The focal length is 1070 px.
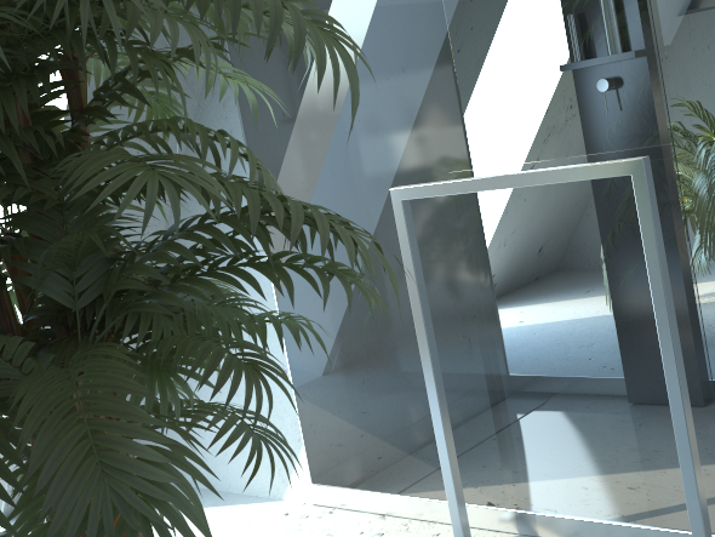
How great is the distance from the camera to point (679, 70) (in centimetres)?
309

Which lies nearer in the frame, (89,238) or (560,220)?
(89,238)

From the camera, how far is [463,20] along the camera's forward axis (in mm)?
2345

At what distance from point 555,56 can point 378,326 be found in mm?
857

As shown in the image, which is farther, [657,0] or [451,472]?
[657,0]

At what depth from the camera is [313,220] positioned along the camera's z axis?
1.36 metres

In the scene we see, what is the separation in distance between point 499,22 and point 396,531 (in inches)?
50.7

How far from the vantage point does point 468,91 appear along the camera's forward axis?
2.38 meters

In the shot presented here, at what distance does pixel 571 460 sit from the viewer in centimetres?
243

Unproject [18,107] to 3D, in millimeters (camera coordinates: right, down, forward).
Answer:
(-451, -215, 1425)

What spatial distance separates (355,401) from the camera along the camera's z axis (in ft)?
9.32

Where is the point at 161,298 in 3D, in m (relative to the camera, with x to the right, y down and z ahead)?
(-0.24, 0.04, 1.34)

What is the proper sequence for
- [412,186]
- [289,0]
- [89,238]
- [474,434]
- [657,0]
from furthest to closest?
[657,0] > [474,434] > [412,186] > [89,238] > [289,0]

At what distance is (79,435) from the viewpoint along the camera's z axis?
1.11 m

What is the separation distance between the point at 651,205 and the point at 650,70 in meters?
0.28

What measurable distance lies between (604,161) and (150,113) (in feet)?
2.87

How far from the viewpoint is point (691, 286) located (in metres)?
2.14

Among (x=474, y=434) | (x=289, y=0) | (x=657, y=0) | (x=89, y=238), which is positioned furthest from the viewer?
(x=657, y=0)

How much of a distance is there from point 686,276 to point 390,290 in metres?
0.78

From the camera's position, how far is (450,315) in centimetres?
257

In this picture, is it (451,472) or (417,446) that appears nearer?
(451,472)

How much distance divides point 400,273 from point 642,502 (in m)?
0.77

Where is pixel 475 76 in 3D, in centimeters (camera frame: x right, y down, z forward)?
(26, -43, 236)
